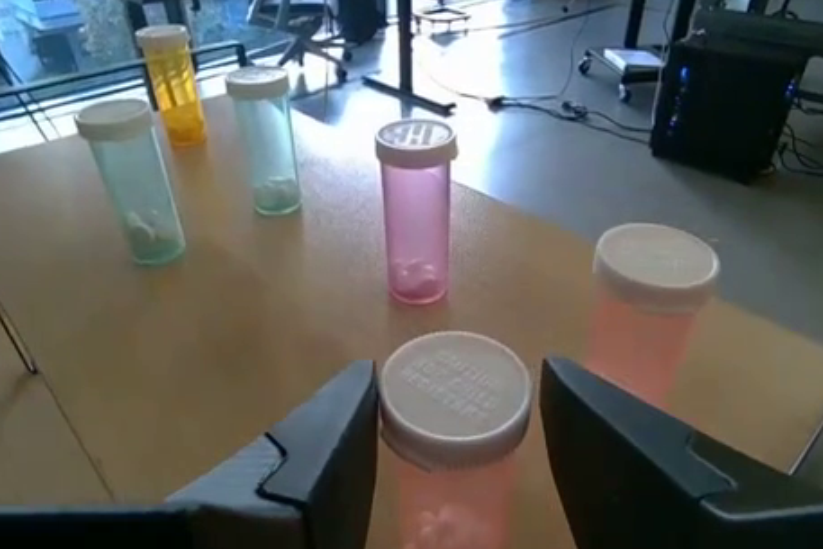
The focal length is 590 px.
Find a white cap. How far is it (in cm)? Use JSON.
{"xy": [456, 378], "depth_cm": 9.4}
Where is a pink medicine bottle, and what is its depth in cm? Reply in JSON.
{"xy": [656, 263], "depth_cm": 12.3}
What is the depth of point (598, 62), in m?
3.39
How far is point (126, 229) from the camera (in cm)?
23.1
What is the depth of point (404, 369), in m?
0.10
